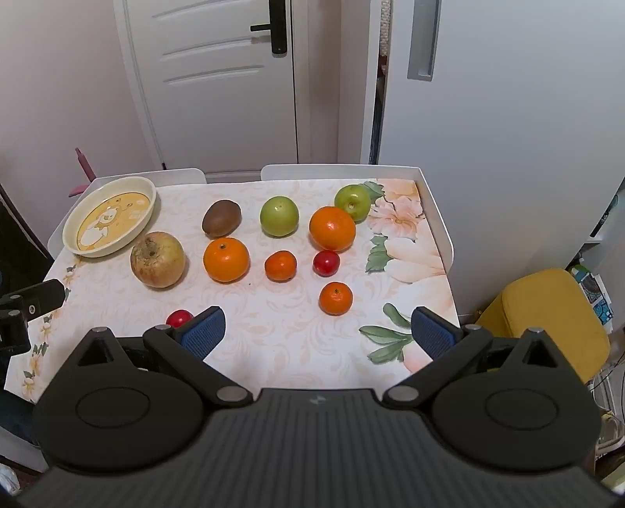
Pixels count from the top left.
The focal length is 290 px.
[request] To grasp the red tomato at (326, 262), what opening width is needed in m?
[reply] 0.032 metres
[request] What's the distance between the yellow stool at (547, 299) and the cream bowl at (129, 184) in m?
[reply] 1.117 metres
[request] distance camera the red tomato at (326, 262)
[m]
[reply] 0.349 metres
